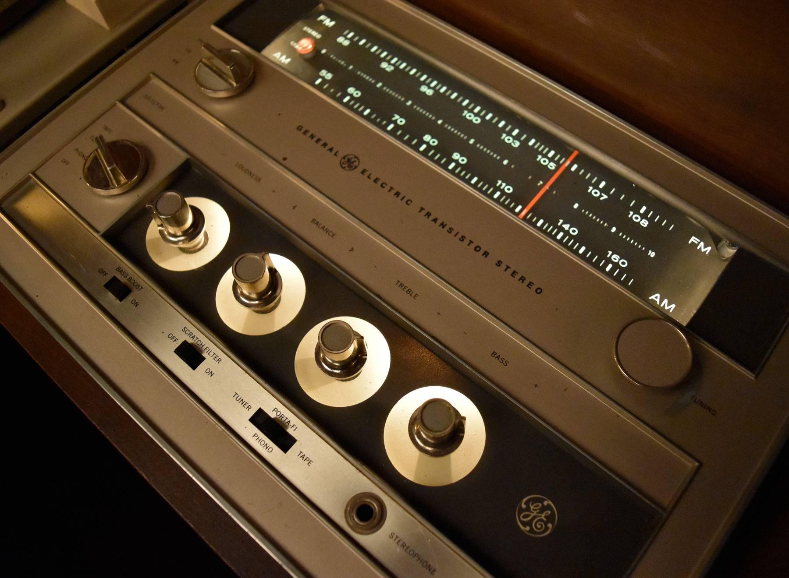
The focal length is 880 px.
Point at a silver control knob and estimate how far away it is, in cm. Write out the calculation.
Position in the image: (653, 353)
Edge pixels: (617, 338), (690, 368)
Span in pixels = √((690 − 617)² + (368 − 338)²) = 79 px
Actual span ≈ 3.3 cm
Depth = focal length × actual span / span in pixels = 880 × 3.3 / 79 = 36.8 cm
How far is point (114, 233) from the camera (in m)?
0.420
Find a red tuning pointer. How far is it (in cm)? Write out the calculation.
Position in the image: (548, 185)
Edge pixels: (519, 217), (577, 150)
Span in pixels = √((577 − 519)² + (217 − 150)²) = 89 px
Actual span ≈ 4.2 cm
Depth = focal length × actual span / span in pixels = 880 × 4.2 / 89 = 41.5 cm
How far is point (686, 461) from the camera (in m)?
0.362
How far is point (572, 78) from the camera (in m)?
0.437
